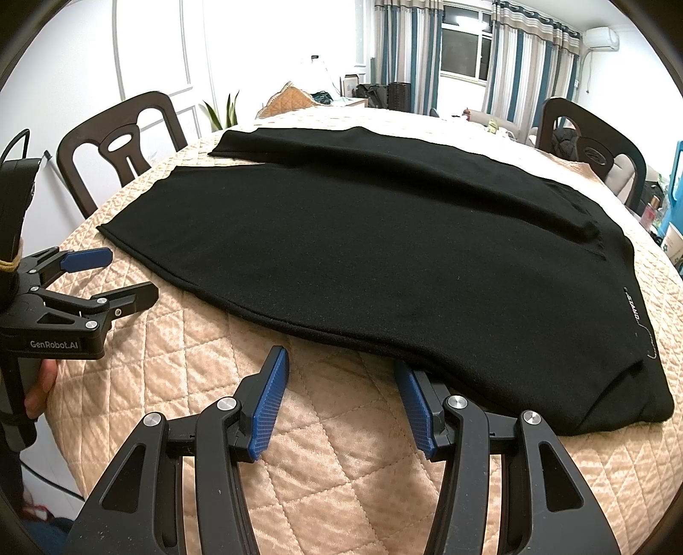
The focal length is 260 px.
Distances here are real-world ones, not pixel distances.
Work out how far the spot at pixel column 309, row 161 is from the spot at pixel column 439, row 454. 0.283 metres.
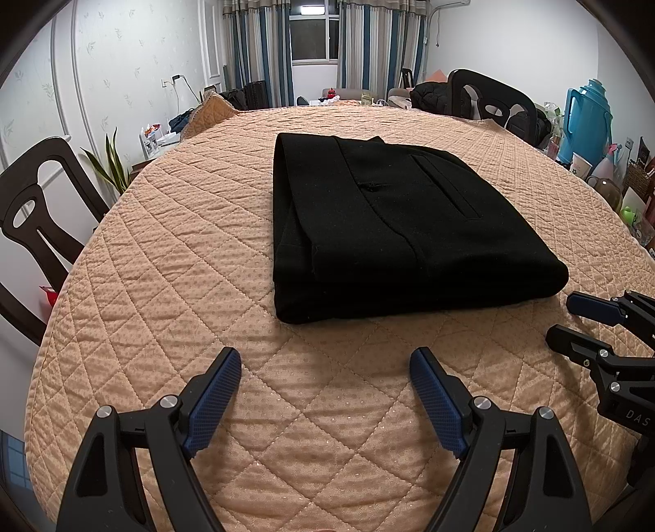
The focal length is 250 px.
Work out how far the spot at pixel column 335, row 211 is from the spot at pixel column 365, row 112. 0.467 metres.
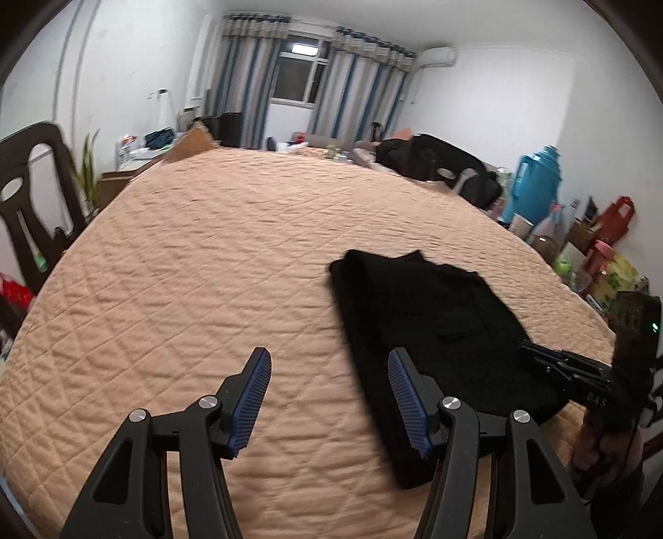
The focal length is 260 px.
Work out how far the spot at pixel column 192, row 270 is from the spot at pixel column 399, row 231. 0.299 metres.
